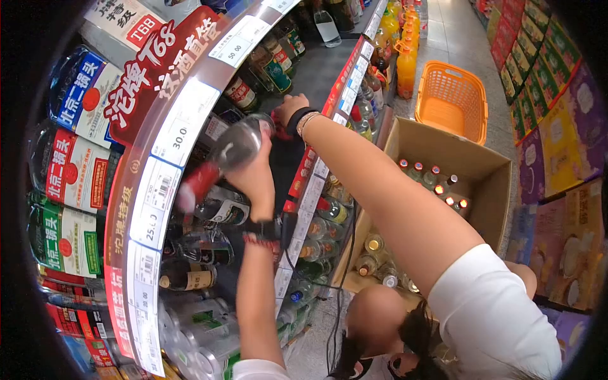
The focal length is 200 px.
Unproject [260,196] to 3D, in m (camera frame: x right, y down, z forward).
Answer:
(-0.098, 0.001, 0.303)

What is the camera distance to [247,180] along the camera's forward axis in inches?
11.77

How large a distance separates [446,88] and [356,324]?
3.474 ft

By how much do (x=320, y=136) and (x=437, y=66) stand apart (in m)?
0.815

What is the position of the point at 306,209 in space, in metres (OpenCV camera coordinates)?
(-0.033, 0.029, 0.426)

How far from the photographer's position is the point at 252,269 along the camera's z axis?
28.9cm

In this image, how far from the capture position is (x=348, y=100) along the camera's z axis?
0.459 meters

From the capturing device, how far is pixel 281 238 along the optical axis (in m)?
0.343

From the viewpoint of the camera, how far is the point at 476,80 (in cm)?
56.5

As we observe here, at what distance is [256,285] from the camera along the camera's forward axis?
11.16 inches

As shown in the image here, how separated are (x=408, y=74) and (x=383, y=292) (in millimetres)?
946

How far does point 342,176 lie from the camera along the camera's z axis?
24.8 cm

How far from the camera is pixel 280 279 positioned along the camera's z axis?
15.83 inches

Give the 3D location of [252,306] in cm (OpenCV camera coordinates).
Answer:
(-11.4, 18.2, 26.9)

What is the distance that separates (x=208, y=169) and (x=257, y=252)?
164 millimetres

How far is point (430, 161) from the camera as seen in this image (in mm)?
673
